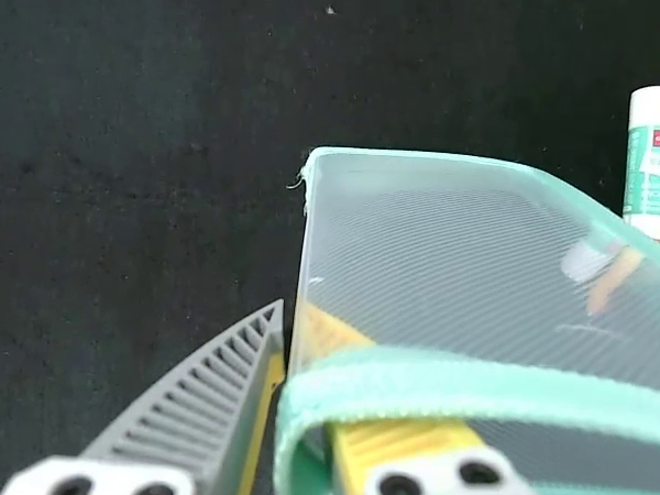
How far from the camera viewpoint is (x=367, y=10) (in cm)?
26.2

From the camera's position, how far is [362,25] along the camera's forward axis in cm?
26.2

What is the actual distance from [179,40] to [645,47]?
0.804ft

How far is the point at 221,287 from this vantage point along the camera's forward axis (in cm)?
26.1

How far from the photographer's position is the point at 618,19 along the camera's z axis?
10.49 inches

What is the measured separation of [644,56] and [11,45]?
33.4 centimetres

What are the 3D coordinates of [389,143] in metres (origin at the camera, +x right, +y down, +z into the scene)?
(0.031, -0.055, 0.263)

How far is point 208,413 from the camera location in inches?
3.46

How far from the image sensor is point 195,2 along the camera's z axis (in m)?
0.259

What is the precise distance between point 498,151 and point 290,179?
11.0 cm

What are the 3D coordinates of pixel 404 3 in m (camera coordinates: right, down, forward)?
(0.039, -0.128, 0.263)

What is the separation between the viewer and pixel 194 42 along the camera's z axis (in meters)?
0.260

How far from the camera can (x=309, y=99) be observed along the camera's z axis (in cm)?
26.1

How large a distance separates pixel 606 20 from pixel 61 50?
288 millimetres

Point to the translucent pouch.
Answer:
(449, 265)
